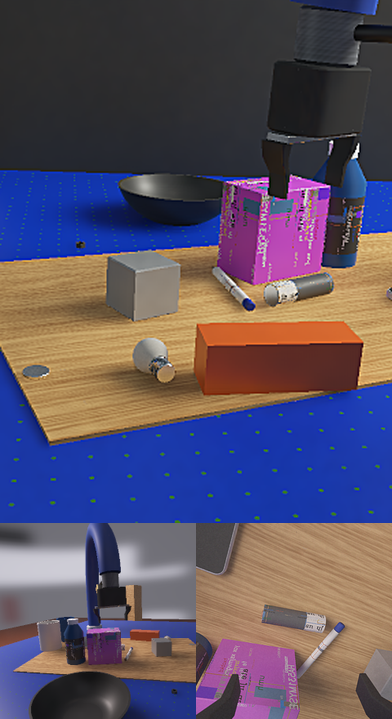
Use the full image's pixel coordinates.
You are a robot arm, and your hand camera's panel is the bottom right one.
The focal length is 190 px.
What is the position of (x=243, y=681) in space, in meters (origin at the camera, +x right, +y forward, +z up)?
(-0.049, 0.183, -0.059)

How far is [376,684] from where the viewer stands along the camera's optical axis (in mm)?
240

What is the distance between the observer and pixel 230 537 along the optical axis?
0.571ft

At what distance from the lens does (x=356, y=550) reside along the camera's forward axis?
195 mm

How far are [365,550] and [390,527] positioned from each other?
29mm

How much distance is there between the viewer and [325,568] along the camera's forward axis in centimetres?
20.1

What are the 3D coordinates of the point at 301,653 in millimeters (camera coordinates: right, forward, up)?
(9, 252, -43)

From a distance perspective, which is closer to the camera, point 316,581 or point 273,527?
point 273,527

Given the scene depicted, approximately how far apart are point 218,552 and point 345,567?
12.9cm

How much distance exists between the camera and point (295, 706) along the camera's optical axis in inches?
6.76

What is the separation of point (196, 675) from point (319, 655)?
14.5 cm

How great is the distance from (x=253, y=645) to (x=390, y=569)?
0.586ft

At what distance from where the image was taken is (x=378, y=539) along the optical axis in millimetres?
191

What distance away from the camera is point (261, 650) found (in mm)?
231

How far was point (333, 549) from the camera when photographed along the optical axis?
0.19 m
